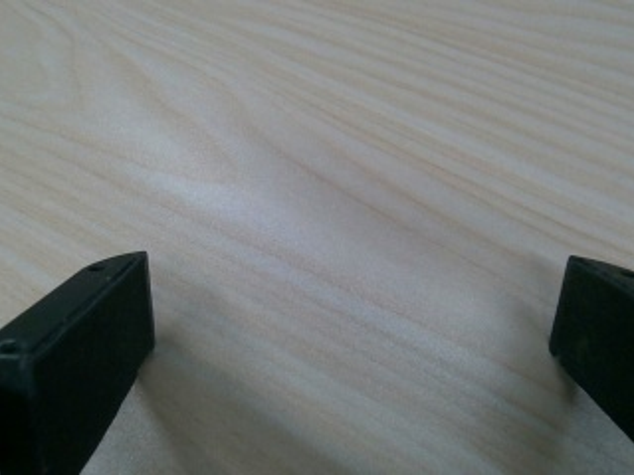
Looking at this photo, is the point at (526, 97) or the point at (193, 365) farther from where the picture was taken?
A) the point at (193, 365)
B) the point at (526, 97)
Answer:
B)
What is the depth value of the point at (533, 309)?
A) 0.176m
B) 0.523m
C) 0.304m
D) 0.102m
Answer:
D)
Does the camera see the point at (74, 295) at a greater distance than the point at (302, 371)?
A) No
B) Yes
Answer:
A)
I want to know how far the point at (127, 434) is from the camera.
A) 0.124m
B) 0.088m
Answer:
B)
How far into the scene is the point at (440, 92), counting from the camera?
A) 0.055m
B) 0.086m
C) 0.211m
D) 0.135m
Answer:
D)
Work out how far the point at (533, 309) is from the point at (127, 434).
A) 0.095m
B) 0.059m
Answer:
A)
